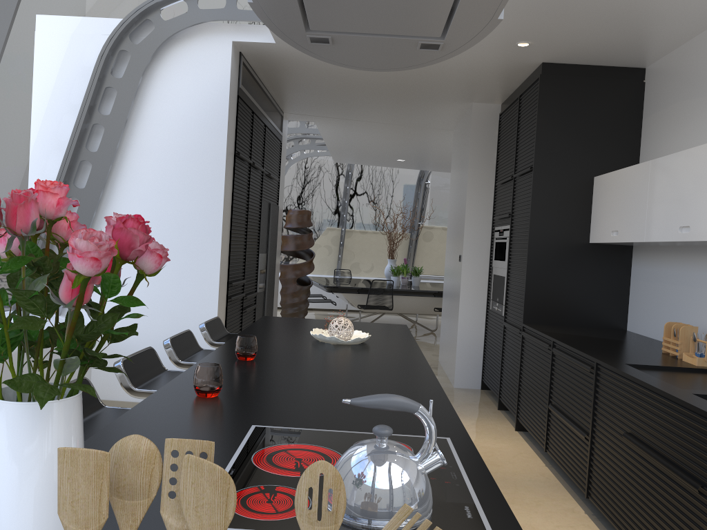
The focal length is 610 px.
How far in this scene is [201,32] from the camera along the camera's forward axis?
15.5 ft

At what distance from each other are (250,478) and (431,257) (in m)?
12.3

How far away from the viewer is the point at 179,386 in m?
2.14

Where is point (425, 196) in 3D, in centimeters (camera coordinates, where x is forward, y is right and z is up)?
(1277, 150, 143)

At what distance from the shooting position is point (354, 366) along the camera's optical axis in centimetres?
270

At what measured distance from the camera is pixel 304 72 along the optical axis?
544cm

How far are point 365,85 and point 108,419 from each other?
4.39 metres

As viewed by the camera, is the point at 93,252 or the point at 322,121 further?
the point at 322,121

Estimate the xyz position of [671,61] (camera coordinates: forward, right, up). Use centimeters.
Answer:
(435, 226, 145)

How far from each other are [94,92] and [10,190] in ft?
3.38

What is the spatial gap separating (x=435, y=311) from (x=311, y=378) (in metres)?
7.73

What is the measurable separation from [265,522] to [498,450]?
350cm

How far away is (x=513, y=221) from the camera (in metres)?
5.34

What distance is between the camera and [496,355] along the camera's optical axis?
18.7 feet

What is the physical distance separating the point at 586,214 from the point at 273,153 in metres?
3.46

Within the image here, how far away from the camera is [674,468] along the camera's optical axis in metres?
2.43

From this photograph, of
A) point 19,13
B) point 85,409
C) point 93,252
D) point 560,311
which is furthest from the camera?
point 560,311

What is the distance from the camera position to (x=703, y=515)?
2.24m

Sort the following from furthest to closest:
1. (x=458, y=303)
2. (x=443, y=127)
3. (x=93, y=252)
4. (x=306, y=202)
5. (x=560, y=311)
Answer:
(x=306, y=202), (x=443, y=127), (x=458, y=303), (x=560, y=311), (x=93, y=252)

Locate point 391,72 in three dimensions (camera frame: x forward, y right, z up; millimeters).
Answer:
(5297, 326, 1664)

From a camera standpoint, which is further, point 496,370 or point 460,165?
point 460,165

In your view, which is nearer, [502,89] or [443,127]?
[502,89]

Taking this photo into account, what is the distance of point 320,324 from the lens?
13.3 ft
